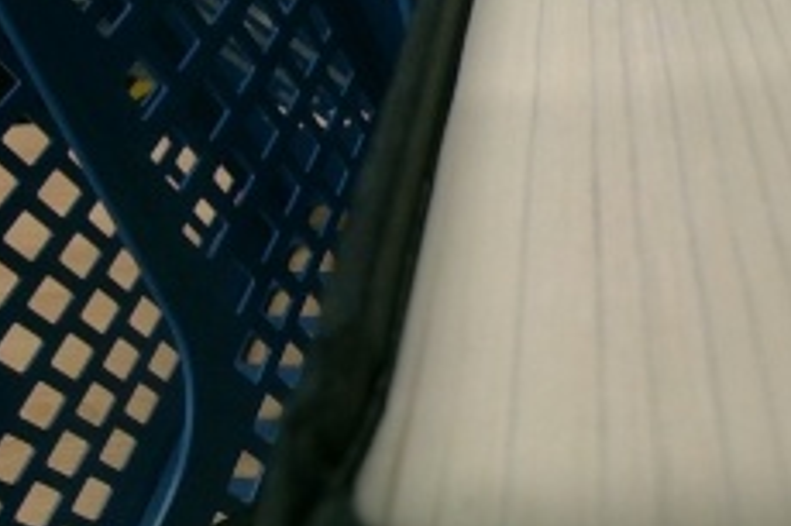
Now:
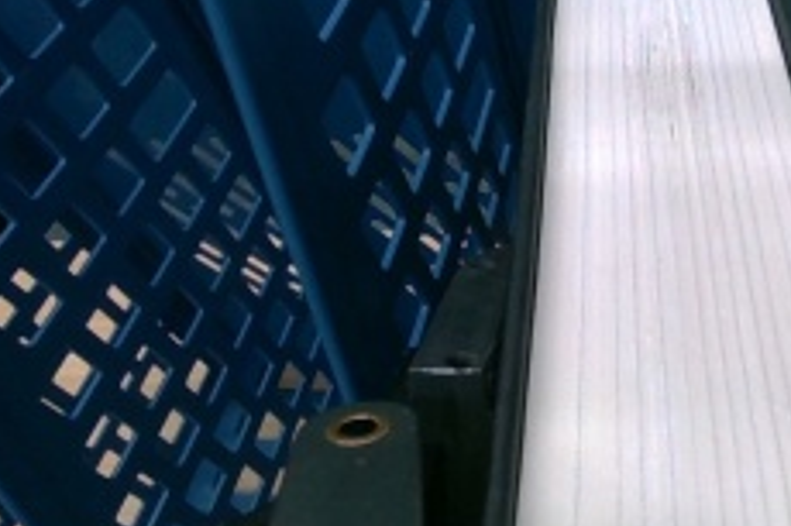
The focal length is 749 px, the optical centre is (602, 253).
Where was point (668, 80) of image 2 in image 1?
out of view
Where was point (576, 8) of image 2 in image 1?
out of view
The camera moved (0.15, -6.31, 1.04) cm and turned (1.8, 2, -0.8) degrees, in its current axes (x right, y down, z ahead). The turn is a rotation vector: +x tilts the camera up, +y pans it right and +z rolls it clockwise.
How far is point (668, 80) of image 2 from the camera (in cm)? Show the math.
Match in image 1: out of view, so can't triangulate
Depth ≈ 10.8 cm
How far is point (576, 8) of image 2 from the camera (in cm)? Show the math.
Match in image 1: out of view, so can't triangulate
Depth ≈ 13.1 cm
